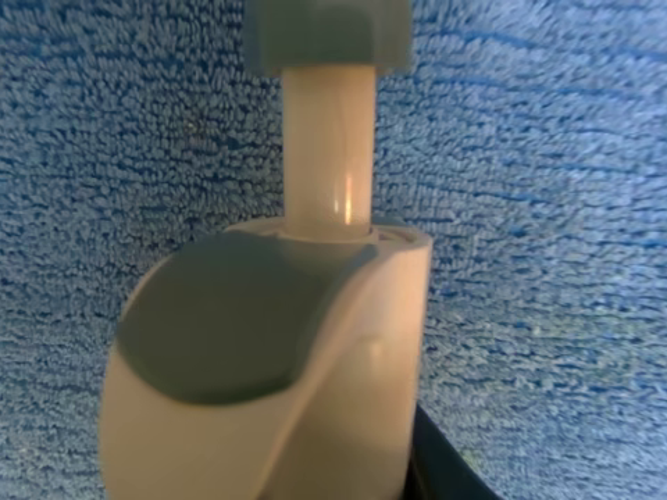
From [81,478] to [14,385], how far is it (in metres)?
0.04

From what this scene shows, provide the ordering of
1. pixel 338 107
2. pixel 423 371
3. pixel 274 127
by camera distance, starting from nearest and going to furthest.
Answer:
pixel 338 107 < pixel 274 127 < pixel 423 371

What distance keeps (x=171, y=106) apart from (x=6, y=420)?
10.3 centimetres

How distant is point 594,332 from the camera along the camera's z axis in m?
0.11

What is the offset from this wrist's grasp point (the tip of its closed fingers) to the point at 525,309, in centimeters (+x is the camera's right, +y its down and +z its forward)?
(5.1, -2.2, 1.3)

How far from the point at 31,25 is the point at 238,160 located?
49mm

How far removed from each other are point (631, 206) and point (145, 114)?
0.349 feet

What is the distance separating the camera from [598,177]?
0.10m

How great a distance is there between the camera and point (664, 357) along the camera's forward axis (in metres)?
0.11

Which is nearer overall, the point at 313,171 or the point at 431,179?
the point at 313,171

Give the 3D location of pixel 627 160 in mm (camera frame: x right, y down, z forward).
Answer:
(61, -19, 97)

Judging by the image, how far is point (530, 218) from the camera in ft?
0.33

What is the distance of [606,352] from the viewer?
113 mm

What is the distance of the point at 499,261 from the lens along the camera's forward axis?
0.345 feet

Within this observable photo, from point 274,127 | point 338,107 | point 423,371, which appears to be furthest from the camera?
point 423,371

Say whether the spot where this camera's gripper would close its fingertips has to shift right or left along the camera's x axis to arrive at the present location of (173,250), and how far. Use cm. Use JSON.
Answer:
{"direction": "left", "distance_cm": 3.2}

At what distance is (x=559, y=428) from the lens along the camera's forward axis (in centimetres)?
12.1

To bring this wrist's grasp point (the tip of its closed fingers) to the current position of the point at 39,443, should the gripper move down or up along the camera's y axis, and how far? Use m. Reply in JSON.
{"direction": "down", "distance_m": 0.020}

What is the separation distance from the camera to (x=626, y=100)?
9.3 cm

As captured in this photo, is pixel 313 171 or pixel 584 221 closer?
pixel 313 171

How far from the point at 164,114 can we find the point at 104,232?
3.2 centimetres

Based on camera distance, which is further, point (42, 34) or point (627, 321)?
point (627, 321)

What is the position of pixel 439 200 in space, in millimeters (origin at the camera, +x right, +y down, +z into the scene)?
(23, -11, 100)

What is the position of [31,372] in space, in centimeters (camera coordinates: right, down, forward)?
(-8.2, 3.3, 11.7)

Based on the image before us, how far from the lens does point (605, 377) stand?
0.12m

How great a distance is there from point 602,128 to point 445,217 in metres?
0.04

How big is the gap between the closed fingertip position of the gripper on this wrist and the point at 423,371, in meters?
0.03
